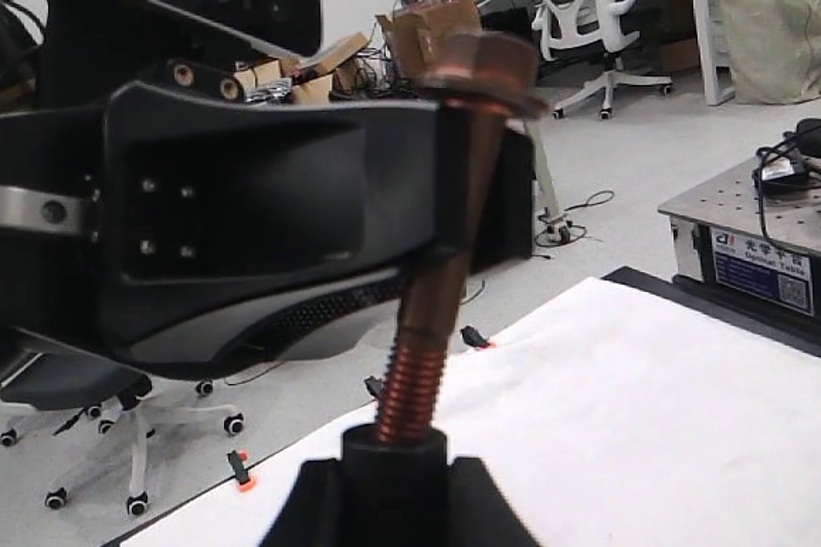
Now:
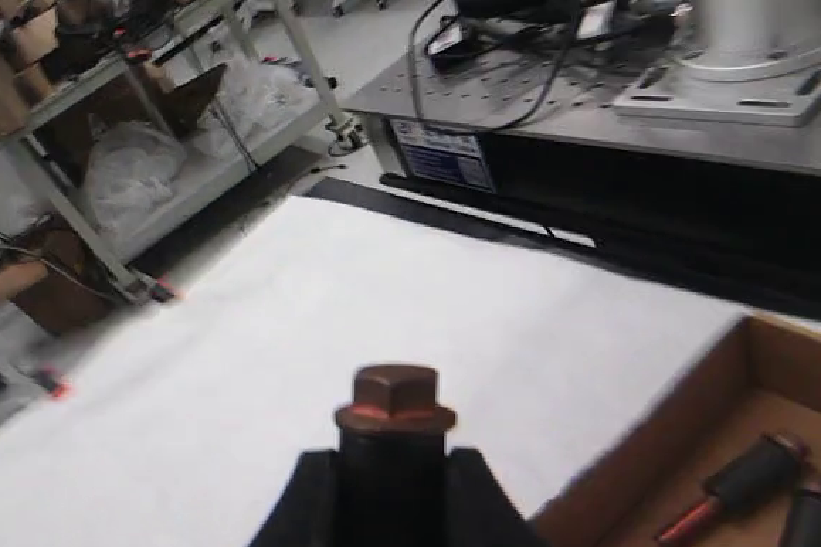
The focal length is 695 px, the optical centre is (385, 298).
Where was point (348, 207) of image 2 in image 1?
[657, 297]
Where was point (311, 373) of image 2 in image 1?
[639, 430]
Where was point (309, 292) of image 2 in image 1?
[627, 363]
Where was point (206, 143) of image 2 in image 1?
hidden
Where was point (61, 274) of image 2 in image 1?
hidden
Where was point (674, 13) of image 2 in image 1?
out of view
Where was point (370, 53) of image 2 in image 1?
[590, 156]
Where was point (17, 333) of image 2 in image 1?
hidden
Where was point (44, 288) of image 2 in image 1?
hidden
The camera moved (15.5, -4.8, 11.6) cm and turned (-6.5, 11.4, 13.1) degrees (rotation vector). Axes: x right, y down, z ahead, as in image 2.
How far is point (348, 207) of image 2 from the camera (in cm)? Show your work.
Same point in image 1: (657, 297)
Lens distortion: small
Corrected for the turn = (657, 297) rotated by (6.5, -11.4, -13.1) degrees = (495, 177)
Parallax in x = 495 - 348 = 147 px
Pixels from centre = 495 - 385 = 110 px
Depth = (focal length · move right - pixels from centre · move ahead) / parallax = (695 · 15.5 - 110 · 11.6) / 147 = (10772.5 - 1276) / 147 = 9496.5 / 147 = 64.6 cm
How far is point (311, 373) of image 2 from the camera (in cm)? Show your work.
Same point in image 1: (639, 430)
Lens distortion: small
Corrected for the turn = (639, 430) rotated by (6.5, -11.4, -13.1) degrees = (503, 304)
Parallax in x = 503 - 311 = 192 px
Pixels from centre = 503 - 385 = 118 px
Depth = (focal length · move right - pixels from centre · move ahead) / parallax = (695 · 15.5 - 118 · 11.6) / 192 = (10772.5 - 1368.8) / 192 = 9403.7 / 192 = 49.0 cm
